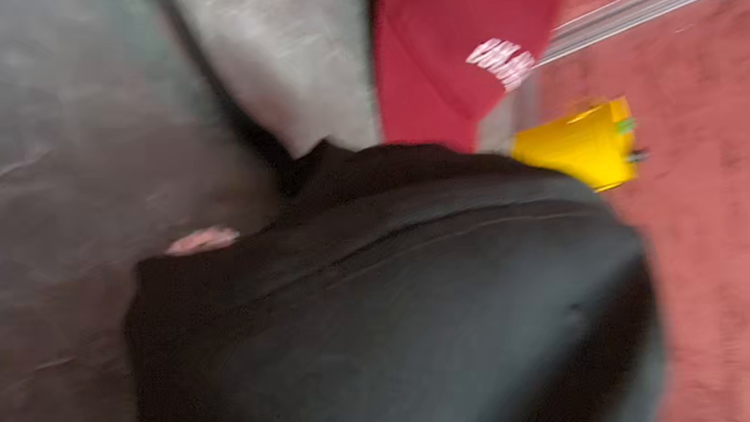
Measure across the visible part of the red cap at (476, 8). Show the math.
Physical size ≈ 13.4 cm
Edge pixels: (375, 18), (558, 0)
Size in pixels = √((558 − 375)² + (18 − 0)²) = 184 px
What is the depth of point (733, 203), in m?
0.630
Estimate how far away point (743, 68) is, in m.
0.640
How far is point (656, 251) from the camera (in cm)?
67.8
